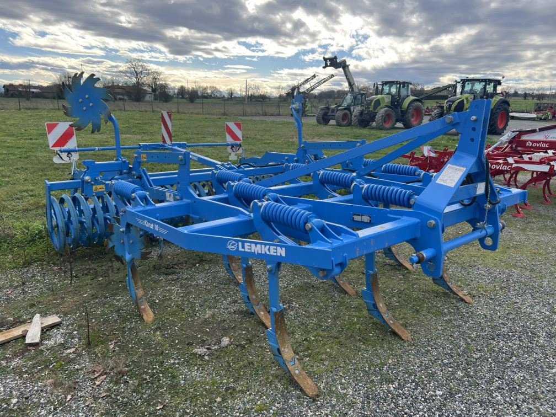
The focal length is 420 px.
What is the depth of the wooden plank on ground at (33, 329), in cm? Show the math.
Opposite edges: (35, 314), (32, 345)
Actual size ≈ 23.8 cm
Size in the image = √((35 − 32)² + (345 − 314)²) = 31 px
Distance from the camera = focal length × actual size / size in the image = 420 × 23.8 / 31 = 322.5 cm
